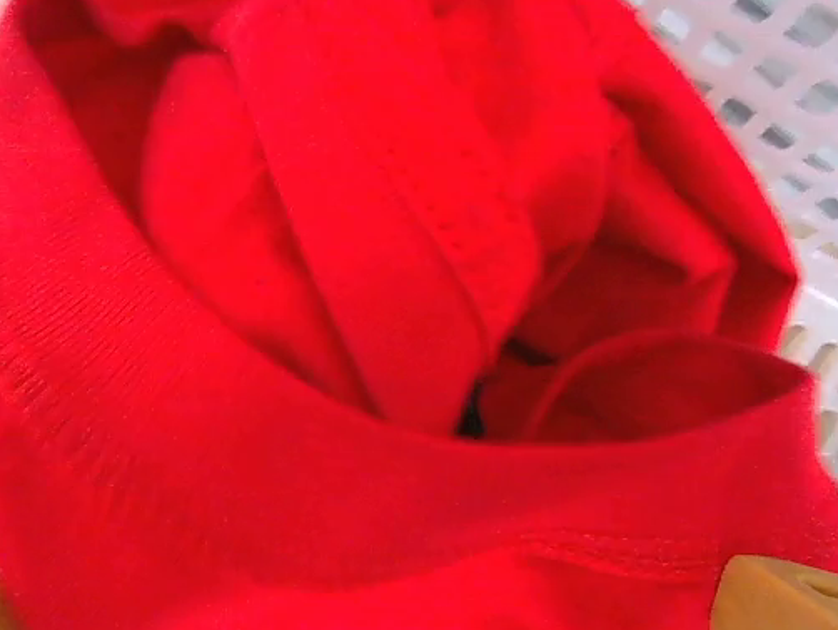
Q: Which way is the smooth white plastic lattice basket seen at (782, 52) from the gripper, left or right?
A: Should be right.
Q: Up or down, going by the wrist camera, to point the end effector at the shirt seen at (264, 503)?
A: It has to go up to point at the shirt seen at (264, 503).
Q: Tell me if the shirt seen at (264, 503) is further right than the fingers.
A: No
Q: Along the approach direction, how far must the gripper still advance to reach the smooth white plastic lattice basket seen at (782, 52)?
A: About 2.9 in.
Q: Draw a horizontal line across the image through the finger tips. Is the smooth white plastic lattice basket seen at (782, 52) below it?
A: No.
